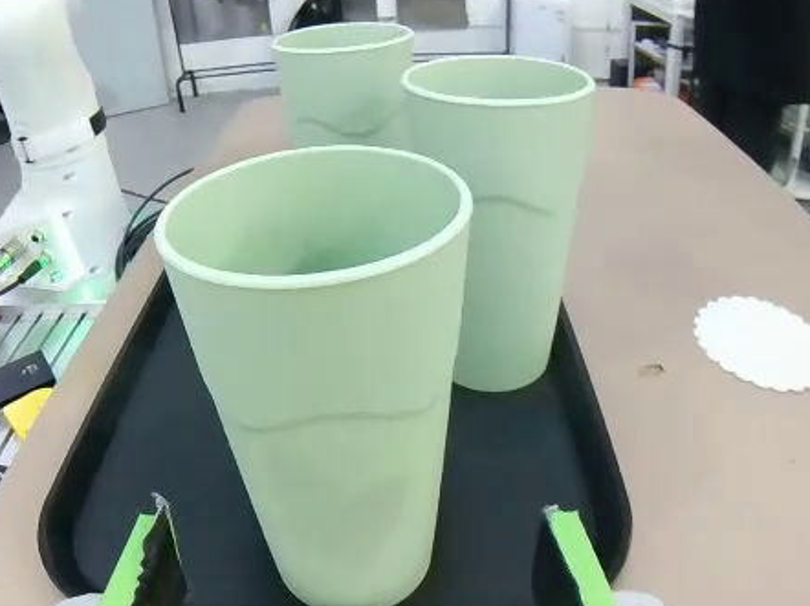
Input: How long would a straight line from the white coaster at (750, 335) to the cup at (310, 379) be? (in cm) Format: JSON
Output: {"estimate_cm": 33.4}
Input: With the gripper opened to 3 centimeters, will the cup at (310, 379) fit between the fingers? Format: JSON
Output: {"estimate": false}
